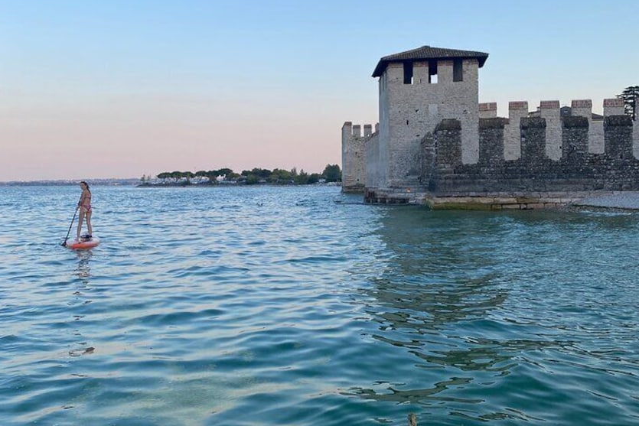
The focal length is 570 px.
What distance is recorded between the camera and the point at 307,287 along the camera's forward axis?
7.50 m

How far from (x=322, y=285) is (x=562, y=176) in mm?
17292

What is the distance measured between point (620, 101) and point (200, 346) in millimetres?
22071

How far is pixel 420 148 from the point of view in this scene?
26279 mm

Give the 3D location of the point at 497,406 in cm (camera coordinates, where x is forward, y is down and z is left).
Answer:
(340, 115, -106)

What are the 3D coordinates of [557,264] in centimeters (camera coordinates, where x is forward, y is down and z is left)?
(879, 79, -365)

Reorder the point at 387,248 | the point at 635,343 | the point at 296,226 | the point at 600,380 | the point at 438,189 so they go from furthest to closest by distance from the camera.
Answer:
the point at 438,189 > the point at 296,226 > the point at 387,248 > the point at 635,343 > the point at 600,380

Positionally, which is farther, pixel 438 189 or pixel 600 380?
pixel 438 189

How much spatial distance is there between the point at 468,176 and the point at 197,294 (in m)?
17.2

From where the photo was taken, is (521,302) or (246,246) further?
(246,246)

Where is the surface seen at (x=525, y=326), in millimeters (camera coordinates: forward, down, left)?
(5198, 1036, -1869)

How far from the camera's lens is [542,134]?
21.9 m

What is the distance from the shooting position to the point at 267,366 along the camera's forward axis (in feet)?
14.0

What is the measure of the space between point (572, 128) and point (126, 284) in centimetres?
1902

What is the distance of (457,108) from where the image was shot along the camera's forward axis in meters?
26.1

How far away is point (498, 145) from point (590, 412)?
66.4 ft

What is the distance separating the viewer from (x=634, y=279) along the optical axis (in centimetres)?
728

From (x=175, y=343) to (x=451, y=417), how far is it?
103 inches

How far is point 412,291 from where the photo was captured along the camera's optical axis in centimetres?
697

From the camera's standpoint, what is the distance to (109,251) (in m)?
12.3

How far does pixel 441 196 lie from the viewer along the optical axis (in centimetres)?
2246

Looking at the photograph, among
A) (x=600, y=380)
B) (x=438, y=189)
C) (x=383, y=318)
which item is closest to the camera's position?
(x=600, y=380)
